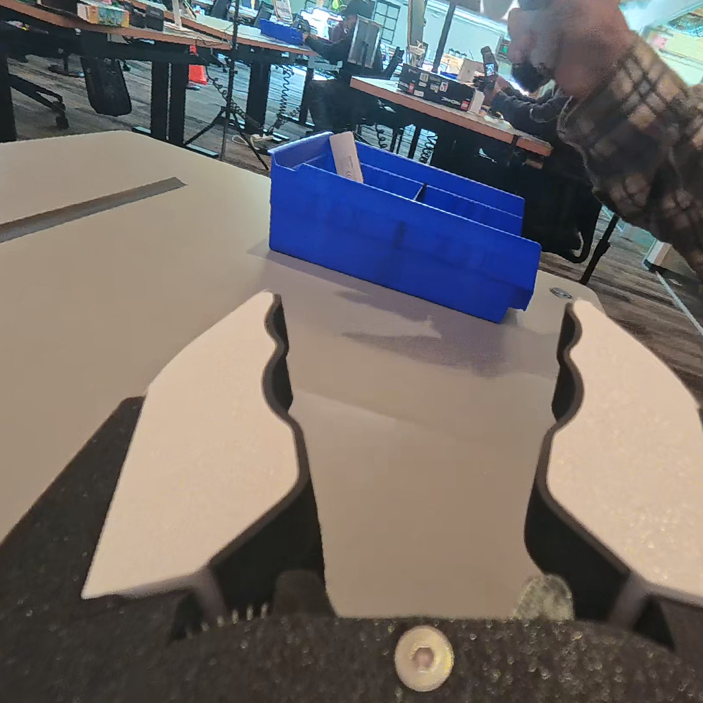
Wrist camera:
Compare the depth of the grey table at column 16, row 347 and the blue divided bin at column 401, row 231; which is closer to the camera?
the grey table
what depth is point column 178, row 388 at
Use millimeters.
~96 millimeters
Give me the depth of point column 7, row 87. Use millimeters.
~2186 millimeters
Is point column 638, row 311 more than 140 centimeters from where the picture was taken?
yep
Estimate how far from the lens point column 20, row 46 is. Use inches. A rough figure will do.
~94 inches
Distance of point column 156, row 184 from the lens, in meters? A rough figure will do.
~0.61 meters
